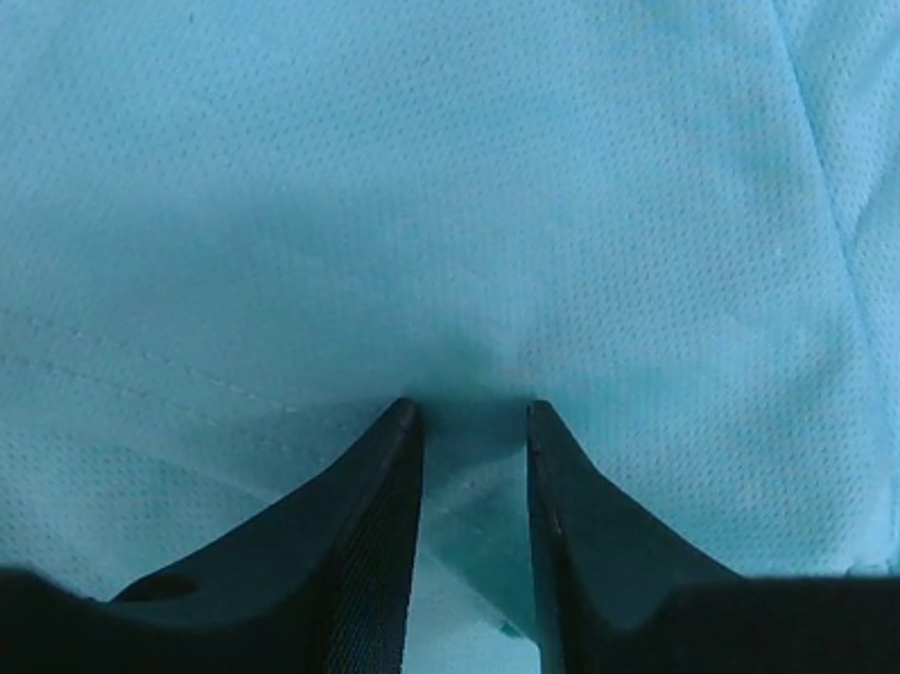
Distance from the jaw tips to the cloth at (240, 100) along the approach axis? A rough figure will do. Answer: Approximately 2 centimeters
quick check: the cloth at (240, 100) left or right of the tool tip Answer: Left
